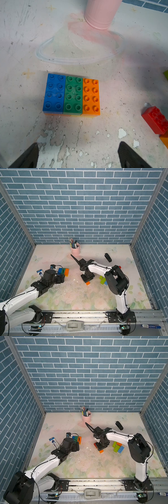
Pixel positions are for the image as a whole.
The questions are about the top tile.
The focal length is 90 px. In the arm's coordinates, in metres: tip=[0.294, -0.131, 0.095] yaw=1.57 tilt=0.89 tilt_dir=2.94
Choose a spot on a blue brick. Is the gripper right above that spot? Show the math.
Blue brick: pixel (54, 93)
Where the gripper would land: (67, 137)
Error right in the picture ≈ -0.031 m
Error up in the picture ≈ 0.067 m
Picture right, in the arm's axes = (cos(yaw), sin(yaw)) = (cos(1.57), sin(1.57)) = (0.001, 1.000)
Picture up, in the arm's axes = (-sin(yaw), cos(yaw)) = (-1.000, 0.001)
Move = error right × picture right + error up × picture up = -0.031 × (0.001, 1.000) + 0.067 × (-1.000, 0.001) = (-0.067, -0.031) m
Goal = tip + move = (0.294, -0.131) + (-0.067, -0.031) = (0.227, -0.162) m
Distance to move = √((-0.067)² + (-0.031)²) = 0.074 m
Lined up (within 0.02 m)? 0.074 ≥ 0.02, so no
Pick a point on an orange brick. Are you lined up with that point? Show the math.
Orange brick: pixel (91, 96)
Where the gripper would land: (67, 137)
Error right in the picture ≈ 0.035 m
Error up in the picture ≈ 0.065 m
Picture right, in the arm's axes = (cos(yaw), sin(yaw)) = (cos(1.57), sin(1.57)) = (0.001, 1.000)
Picture up, in the arm's axes = (-sin(yaw), cos(yaw)) = (-1.000, 0.001)
Move = error right × picture right + error up × picture up = 0.035 × (0.001, 1.000) + 0.065 × (-1.000, 0.001) = (-0.065, 0.035) m
Goal = tip + move = (0.294, -0.131) + (-0.065, 0.035) = (0.229, -0.096) m
Distance to move = √((-0.065)² + 0.035²) = 0.074 m
Lined up (within 0.02 m)? 0.074 ≥ 0.02, so no
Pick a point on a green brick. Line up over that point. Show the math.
Green brick: pixel (73, 94)
Where the gripper would land: (67, 137)
Error right in the picture ≈ 0.002 m
Error up in the picture ≈ 0.067 m
Picture right, in the arm's axes = (cos(yaw), sin(yaw)) = (cos(1.57), sin(1.57)) = (0.001, 1.000)
Picture up, in the arm's axes = (-sin(yaw), cos(yaw)) = (-1.000, 0.001)
Move = error right × picture right + error up × picture up = 0.002 × (0.001, 1.000) + 0.067 × (-1.000, 0.001) = (-0.067, 0.002) m
Goal = tip + move = (0.294, -0.131) + (-0.067, 0.002) = (0.227, -0.129) m
Distance to move = √((-0.067)² + 0.002²) = 0.067 m
Already lined up (within 0.02 m)? 0.067 ≥ 0.02, so no
